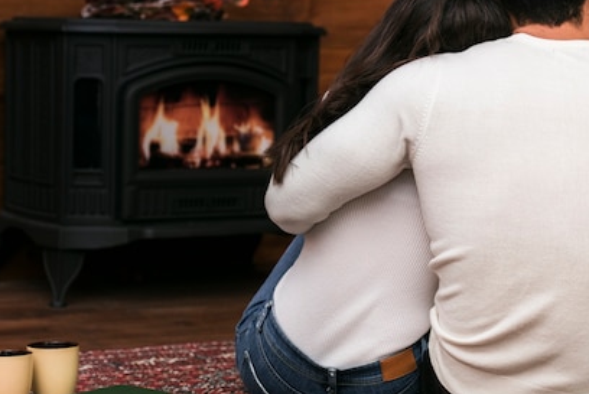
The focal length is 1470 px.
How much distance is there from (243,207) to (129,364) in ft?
3.20

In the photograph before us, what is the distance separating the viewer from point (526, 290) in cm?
198

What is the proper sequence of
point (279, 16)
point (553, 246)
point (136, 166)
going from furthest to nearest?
point (279, 16) → point (136, 166) → point (553, 246)

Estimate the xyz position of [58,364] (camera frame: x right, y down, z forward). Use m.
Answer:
(-0.39, 0.27, 2.42)

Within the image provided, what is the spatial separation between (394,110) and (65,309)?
186 cm

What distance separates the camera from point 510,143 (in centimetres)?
195

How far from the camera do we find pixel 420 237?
2141 mm

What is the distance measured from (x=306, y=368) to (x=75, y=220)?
5.09 feet

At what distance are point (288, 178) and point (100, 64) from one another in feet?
5.33

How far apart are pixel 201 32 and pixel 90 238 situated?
586 mm

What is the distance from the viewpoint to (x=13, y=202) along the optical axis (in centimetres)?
389

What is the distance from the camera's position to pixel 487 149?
1.96 m

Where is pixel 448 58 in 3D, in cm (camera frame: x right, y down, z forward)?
(21, -19, 200)

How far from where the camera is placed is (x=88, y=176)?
12.0 ft

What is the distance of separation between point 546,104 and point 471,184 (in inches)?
5.8

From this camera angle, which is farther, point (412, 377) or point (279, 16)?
point (279, 16)

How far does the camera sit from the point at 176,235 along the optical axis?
3713mm

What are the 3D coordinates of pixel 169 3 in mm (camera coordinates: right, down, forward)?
(-320, -497, 3765)

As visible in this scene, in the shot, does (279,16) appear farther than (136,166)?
Yes

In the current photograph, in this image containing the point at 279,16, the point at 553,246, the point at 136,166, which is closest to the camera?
the point at 553,246

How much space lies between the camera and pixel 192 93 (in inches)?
149

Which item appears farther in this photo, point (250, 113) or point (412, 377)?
point (250, 113)

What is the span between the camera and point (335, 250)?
2.17 meters
